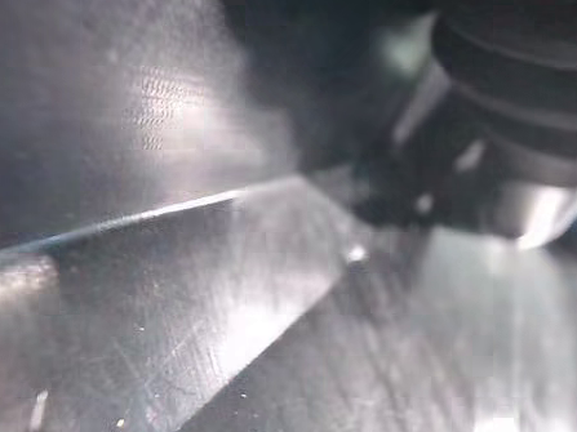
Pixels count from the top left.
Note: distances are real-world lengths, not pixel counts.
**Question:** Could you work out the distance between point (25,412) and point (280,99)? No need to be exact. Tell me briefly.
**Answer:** 6 centimeters

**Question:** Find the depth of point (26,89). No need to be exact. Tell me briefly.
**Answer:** Roughly 4 centimeters from the viewpoint.

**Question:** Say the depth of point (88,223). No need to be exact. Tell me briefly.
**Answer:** The camera is 7 centimeters from point (88,223).

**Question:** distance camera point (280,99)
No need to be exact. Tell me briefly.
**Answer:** Estimated at 7 centimeters.

